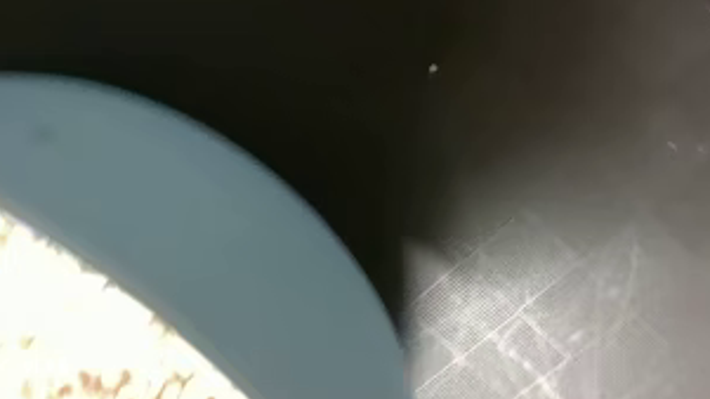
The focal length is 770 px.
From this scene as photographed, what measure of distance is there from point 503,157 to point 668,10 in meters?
0.029

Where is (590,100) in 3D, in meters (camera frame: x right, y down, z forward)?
(0.033, -0.014, 0.104)

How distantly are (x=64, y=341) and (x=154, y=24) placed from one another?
0.155ft

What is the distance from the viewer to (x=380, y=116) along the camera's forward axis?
0.109 m

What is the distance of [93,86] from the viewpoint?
0.113 metres

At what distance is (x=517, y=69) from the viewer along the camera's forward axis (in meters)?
0.104

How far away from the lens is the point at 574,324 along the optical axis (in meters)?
0.119

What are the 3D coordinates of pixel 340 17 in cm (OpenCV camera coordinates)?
(-0.2, -2.4, 10.4)

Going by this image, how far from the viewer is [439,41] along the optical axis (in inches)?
4.09

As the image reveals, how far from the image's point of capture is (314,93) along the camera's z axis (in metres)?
0.109

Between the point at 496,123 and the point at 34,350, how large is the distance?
0.247 feet

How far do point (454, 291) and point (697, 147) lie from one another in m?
0.042

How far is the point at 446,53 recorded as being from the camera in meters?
0.104

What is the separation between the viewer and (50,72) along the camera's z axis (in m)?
0.113

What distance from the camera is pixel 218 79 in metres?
0.110

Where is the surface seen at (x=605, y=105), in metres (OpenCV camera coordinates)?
(0.035, -0.013, 0.104)

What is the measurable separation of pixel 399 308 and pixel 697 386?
51 millimetres
